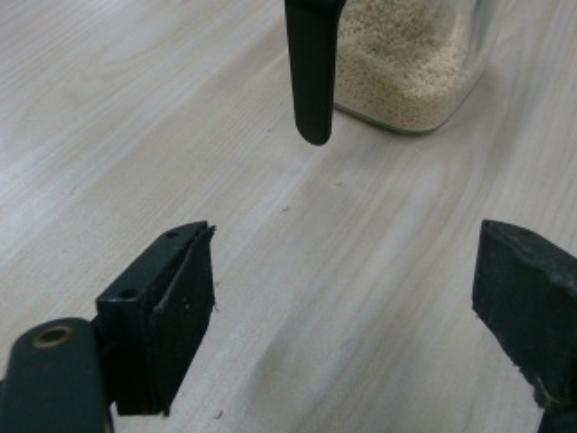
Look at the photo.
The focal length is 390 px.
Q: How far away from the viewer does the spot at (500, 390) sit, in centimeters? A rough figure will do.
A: roughly 11 cm
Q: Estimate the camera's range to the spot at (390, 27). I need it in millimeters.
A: roughly 149 mm
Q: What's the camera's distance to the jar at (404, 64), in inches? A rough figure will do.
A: roughly 6 in
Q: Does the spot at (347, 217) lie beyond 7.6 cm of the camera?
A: yes
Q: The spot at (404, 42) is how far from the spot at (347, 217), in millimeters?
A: roughly 72 mm
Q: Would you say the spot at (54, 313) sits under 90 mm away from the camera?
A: no
